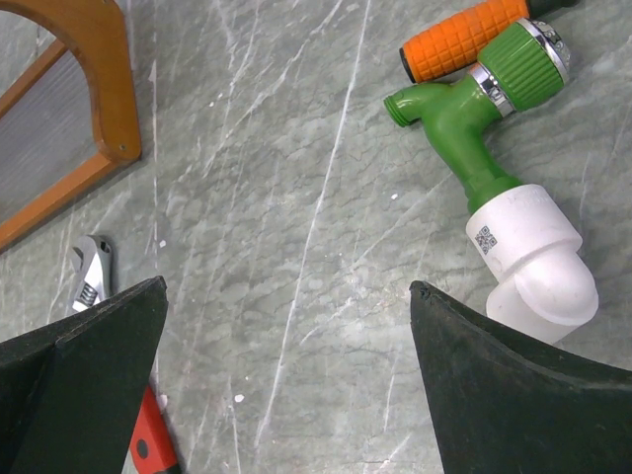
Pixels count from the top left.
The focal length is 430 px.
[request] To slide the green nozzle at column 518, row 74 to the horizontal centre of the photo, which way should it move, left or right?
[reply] Left
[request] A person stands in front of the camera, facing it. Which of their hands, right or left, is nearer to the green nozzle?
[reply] Left
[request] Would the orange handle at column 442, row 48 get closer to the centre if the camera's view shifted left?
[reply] No
